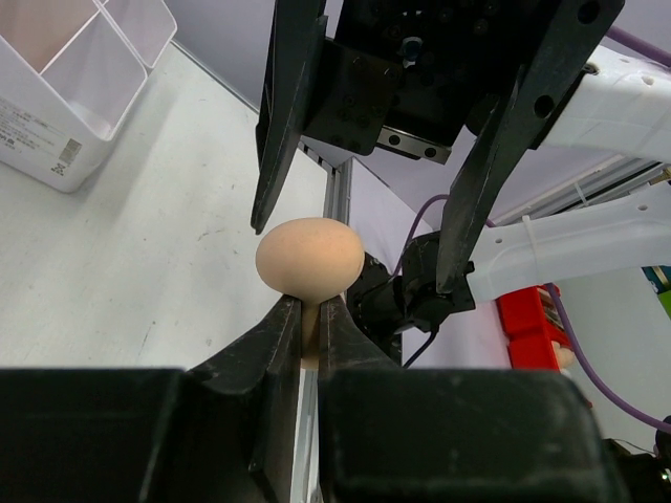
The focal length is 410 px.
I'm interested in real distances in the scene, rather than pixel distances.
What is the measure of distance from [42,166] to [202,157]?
17.0 cm

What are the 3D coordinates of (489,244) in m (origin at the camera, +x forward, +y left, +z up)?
(0.404, -0.159, 0.010)

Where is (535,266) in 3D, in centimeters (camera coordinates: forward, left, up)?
(38.1, -19.3, -1.1)

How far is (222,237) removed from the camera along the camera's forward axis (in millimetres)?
406

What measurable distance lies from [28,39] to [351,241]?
310 millimetres

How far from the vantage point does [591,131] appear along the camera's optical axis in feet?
0.893

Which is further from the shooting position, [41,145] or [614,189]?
[614,189]

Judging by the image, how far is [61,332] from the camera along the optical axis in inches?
10.48

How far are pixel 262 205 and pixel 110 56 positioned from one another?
25.3 cm

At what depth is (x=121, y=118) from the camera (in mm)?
293

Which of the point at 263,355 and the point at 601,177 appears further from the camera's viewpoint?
the point at 601,177

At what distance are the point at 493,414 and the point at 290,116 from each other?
142 millimetres

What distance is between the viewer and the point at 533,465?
29 millimetres

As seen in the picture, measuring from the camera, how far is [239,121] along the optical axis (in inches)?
20.20

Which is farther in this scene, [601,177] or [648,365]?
[648,365]

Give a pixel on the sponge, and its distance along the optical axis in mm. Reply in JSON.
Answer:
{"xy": [310, 257], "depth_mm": 124}

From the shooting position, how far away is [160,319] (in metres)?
0.320

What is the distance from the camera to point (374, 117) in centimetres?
19.8
